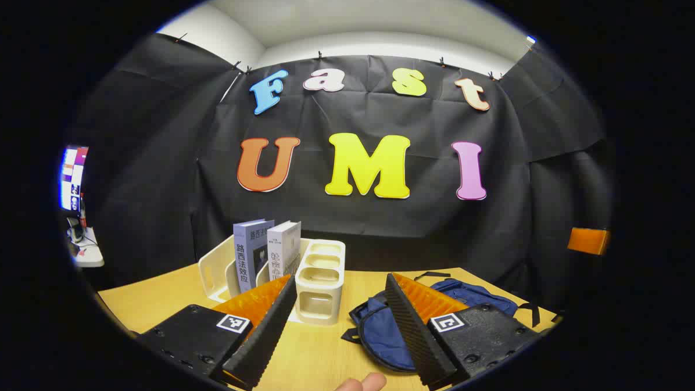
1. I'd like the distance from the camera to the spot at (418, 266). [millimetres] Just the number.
746
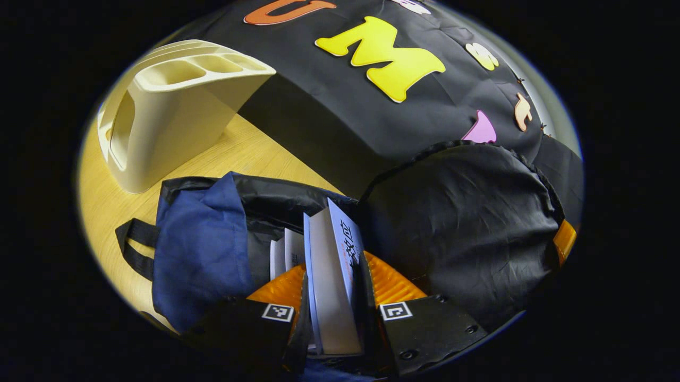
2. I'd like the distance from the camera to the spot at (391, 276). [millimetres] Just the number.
104
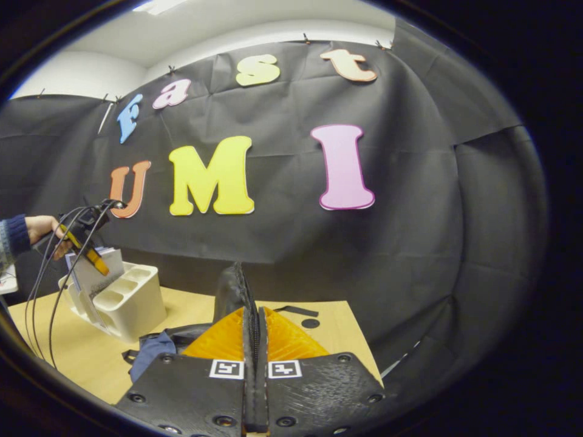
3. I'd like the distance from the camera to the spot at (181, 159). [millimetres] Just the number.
658
